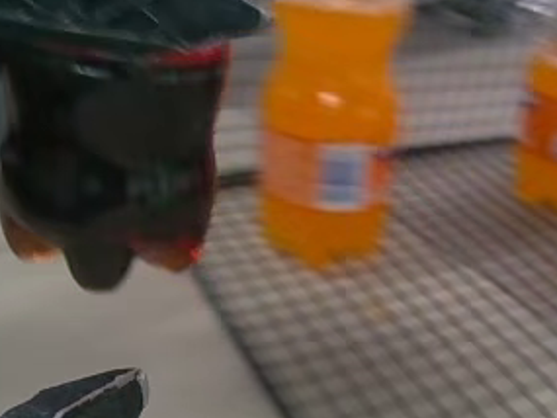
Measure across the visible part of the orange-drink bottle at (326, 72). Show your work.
True span: about 5.0 cm
Endpoints: (275, 68), (392, 79)
Span in the image = sqrt((392 - 275)^2 + (79 - 68)^2) = 118 px
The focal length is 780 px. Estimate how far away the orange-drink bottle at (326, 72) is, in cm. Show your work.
Distance from the camera = focal length * true span / span in the image = 780 * 5.0 / 118 = 33.1 cm
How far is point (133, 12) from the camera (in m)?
0.152
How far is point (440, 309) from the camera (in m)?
0.348
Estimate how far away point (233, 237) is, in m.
0.382
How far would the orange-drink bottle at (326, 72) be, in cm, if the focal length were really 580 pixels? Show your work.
Distance from the camera = focal length * true span / span in the image = 580 * 5.0 / 118 = 24.6 cm
